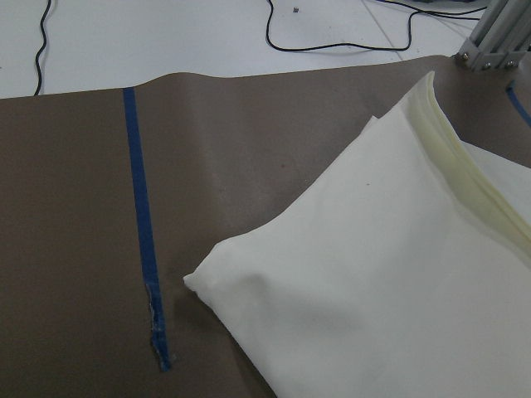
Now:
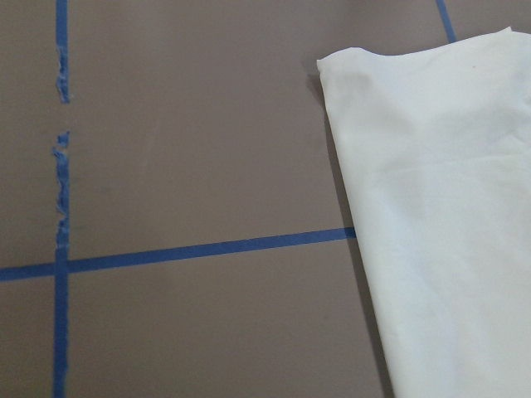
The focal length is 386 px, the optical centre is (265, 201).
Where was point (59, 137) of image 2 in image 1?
out of view
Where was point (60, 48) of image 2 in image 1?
[152, 288]
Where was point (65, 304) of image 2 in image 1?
out of view
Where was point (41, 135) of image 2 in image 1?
out of view
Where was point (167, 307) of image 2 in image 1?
out of view
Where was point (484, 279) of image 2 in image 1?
out of view
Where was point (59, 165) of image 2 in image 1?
out of view
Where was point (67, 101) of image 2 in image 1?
[171, 368]
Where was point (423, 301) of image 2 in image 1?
out of view
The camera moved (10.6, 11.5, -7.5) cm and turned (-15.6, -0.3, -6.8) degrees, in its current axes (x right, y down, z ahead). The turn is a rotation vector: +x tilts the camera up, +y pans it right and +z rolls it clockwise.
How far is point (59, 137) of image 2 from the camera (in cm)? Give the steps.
In image 1: out of view, so can't triangulate
Estimated depth ≈ 32.4 cm
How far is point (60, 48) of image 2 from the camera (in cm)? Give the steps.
In image 1: (152, 288)
Lens distortion: small
With the camera's turn undone = (152, 288) rotated by (15.6, 0.3, 6.8) degrees = (153, 168)
Disparity in y = 168 - 48 = 120 px
Pixels from centre = 168 - 201 = -33 px
Depth = (focal length * move down - pixels from centre * move ahead) / disparity = (386 * 11.5 - (-33) * (-7.5)) / 120 = (4439 - 247.5) / 120 = 4191.5 / 120 = 34.9 cm
